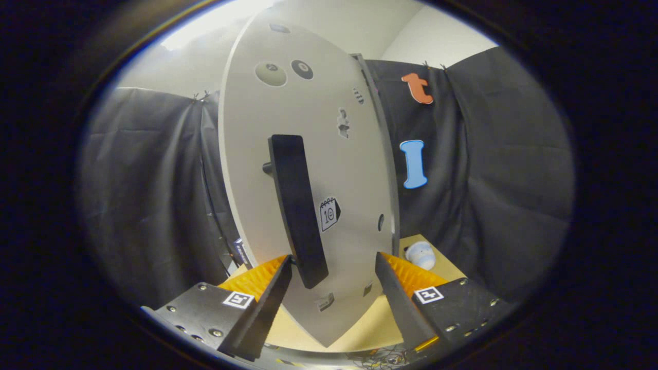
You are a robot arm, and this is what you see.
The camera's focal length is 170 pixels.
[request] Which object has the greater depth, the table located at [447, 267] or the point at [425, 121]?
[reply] The point at [425, 121].
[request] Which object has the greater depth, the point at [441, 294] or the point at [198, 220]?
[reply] The point at [198, 220].
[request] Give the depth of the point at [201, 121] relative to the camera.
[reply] 33.7 inches.
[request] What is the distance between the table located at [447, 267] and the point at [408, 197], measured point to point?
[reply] 22.4 inches.
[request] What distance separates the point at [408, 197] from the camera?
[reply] 39.7 inches.
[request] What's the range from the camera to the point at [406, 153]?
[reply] 37.5 inches.
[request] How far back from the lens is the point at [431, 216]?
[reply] 40.3 inches.
